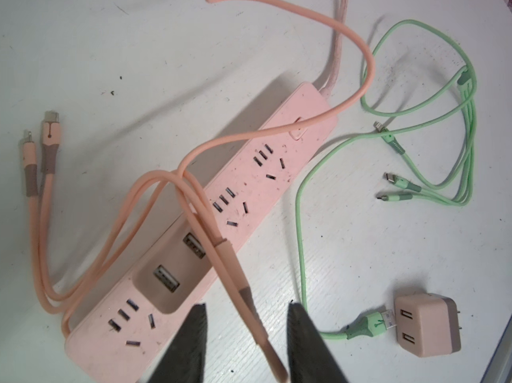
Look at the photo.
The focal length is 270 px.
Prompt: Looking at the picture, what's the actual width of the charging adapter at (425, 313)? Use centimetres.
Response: 5.0 centimeters

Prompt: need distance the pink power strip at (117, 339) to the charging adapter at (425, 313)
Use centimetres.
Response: 23.4 centimeters

